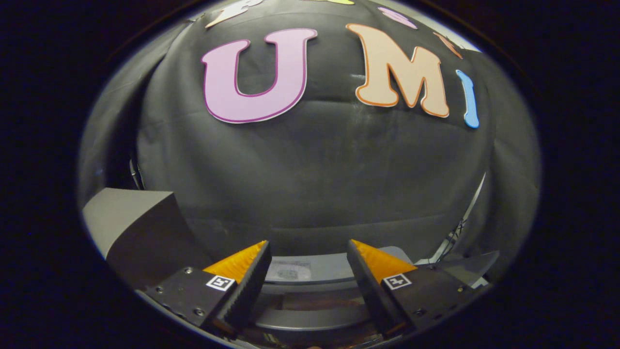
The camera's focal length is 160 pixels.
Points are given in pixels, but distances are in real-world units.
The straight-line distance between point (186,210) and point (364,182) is 692 mm.
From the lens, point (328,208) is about 511 mm away.
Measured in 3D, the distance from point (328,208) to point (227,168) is 353 mm.
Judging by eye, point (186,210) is 478 mm from the camera.
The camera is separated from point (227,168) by 434 mm.
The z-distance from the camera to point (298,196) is 490 mm.
